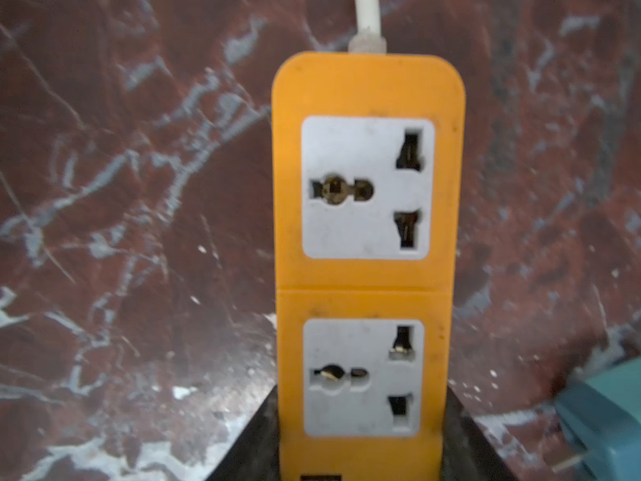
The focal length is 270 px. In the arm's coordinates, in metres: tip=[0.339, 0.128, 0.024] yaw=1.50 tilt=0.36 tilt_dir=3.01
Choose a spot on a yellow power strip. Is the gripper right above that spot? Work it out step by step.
Yellow power strip: at (368, 284)
Going straight down, the gripper lands at: (353, 397)
Offset right in the image ≈ 0.003 m
Offset up in the image ≈ 0.041 m
Image right, in the arm's axes = (cos(yaw), sin(yaw)) = (cos(1.50), sin(1.50)) = (0.071, 0.997)
Image up, in the arm's axes = (-sin(yaw), cos(yaw)) = (-0.997, 0.071)
Move = offset right × image right + offset up × image up = 0.003 × (0.071, 0.997) + 0.041 × (-0.997, 0.071) = (-0.041, 0.006) m
Goal = tip + move = (0.339, 0.128) + (-0.041, 0.006) = (0.298, 0.134) m
Distance to move = √((-0.041)² + 0.006²) = 0.041 m
Lined up (within 0.02 m)? 0.041 ≥ 0.02, so no
